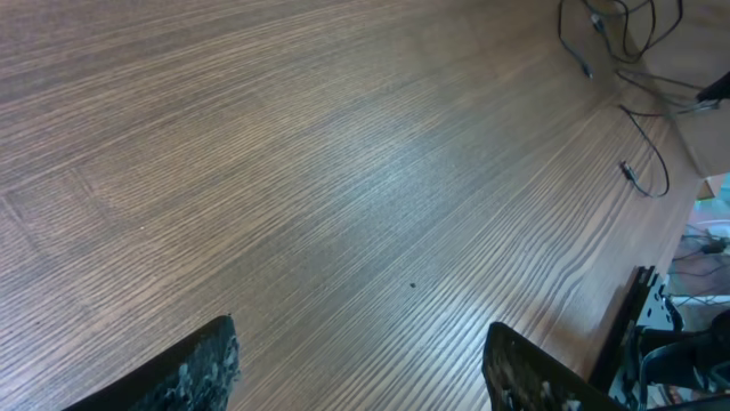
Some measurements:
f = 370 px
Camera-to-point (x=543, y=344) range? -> Looks like 409 millimeters.
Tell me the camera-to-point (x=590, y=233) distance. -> Its depth is about 507 millimeters.
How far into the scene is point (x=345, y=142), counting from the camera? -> Somewhere near 332 millimeters.
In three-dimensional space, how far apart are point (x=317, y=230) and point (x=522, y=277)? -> It comes to 252 millimeters.
